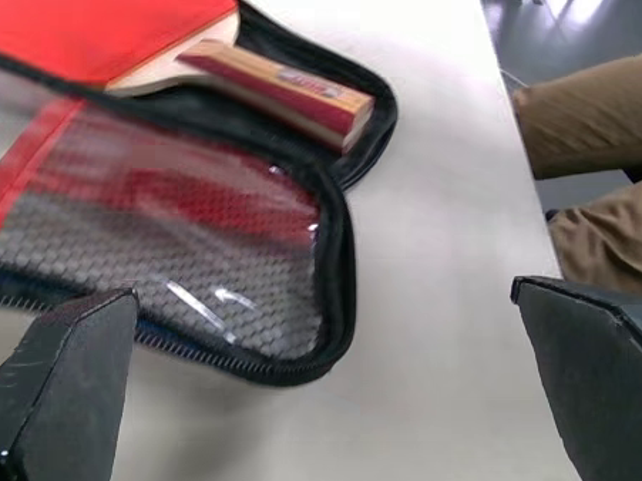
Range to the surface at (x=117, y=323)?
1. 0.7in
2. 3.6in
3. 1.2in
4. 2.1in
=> 2.
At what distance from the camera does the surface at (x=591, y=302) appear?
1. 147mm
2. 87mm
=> 2.
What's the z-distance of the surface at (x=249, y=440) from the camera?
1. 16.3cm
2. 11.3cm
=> 1.
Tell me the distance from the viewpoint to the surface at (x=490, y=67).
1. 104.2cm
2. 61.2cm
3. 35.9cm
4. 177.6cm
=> 3.
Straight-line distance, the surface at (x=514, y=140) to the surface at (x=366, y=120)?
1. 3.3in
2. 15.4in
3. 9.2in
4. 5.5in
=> 1.
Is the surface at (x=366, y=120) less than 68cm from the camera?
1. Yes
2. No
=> 1.
